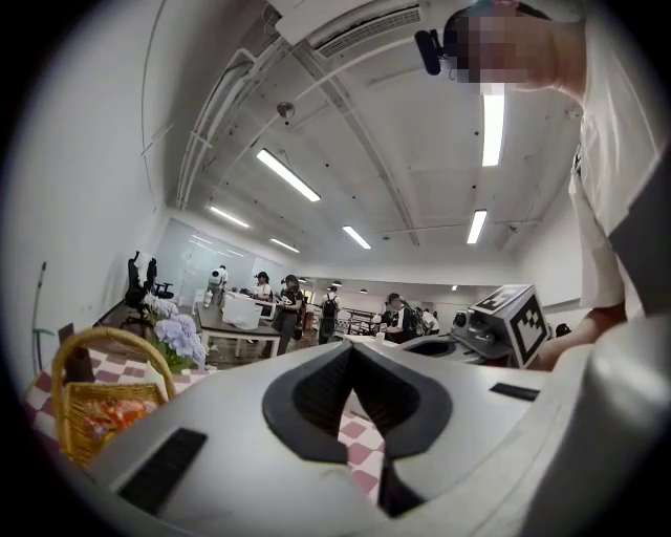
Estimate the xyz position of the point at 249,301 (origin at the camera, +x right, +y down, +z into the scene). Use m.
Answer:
(-0.983, 0.375, 1.441)

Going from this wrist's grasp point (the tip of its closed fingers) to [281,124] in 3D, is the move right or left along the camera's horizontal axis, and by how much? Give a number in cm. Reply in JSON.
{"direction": "left", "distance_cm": 100.8}

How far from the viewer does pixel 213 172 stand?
3007 millimetres

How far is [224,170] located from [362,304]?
5.60 m

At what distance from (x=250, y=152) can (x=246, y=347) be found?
144.83 inches

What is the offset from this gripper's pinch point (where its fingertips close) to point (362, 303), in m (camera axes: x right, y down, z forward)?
(0.549, 1.296, 5.266)

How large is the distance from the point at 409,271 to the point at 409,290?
35.29 inches

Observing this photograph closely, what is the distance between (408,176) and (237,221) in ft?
13.95

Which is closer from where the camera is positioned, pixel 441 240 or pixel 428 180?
pixel 428 180

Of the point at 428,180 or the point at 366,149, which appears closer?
the point at 366,149

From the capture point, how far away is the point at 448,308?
4.55m

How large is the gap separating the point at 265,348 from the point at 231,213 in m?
4.10

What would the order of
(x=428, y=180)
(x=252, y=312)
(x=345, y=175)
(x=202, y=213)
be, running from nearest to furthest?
(x=252, y=312), (x=428, y=180), (x=345, y=175), (x=202, y=213)

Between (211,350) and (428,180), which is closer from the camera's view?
(211,350)

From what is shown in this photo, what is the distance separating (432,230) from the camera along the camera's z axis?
12.712 ft

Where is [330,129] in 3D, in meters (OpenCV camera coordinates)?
(-0.228, -1.997, 1.923)

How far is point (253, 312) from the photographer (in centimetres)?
142.8

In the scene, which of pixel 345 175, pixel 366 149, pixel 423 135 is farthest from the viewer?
pixel 345 175

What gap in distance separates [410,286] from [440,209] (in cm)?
276.9

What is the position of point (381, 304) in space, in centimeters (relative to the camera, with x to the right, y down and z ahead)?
(116.0, 133.2, 512.1)

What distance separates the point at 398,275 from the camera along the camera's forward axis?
14.923 ft

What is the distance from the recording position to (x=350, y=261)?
17.623 ft

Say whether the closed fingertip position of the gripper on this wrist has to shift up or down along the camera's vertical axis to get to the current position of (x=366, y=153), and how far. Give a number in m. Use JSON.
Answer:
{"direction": "up", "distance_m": 1.693}

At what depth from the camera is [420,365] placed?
6.6cm

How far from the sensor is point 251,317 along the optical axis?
55.14 inches

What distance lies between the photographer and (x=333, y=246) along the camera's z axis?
5811mm

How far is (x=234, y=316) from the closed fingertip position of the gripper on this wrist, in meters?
1.70
